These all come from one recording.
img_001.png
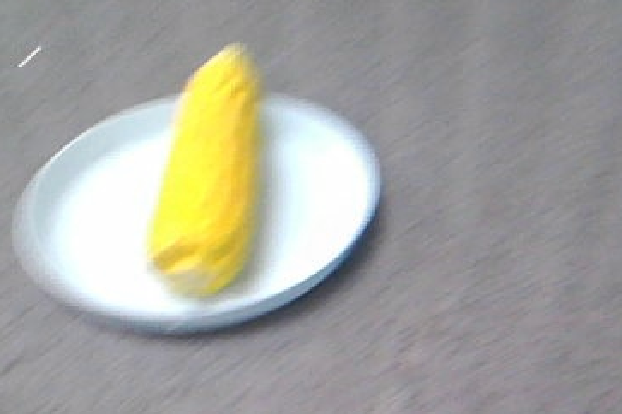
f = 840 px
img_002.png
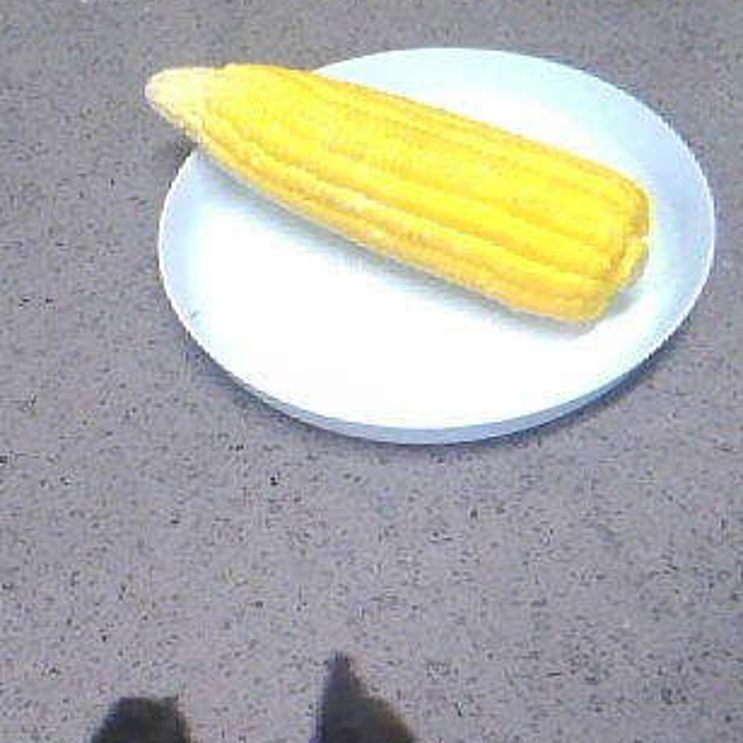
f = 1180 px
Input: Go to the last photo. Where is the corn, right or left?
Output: right
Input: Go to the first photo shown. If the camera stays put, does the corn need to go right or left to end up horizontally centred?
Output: right
